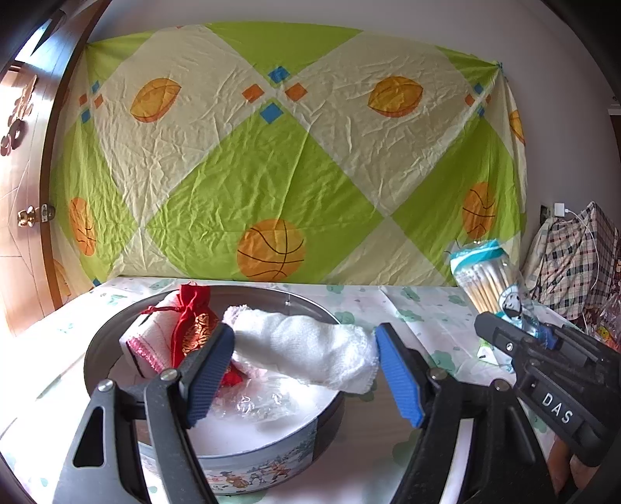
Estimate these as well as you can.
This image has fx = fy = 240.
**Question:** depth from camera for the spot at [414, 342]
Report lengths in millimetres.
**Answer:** 315 millimetres.

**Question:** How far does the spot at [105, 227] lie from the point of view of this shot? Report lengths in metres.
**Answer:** 0.446 metres.

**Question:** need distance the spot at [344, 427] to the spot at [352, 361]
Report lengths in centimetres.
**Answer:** 12.5 centimetres.

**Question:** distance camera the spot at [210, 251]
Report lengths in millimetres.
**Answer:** 490 millimetres.

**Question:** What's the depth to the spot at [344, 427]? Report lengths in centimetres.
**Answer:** 17.8 centimetres.

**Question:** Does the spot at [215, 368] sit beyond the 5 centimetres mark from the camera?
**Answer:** Yes.

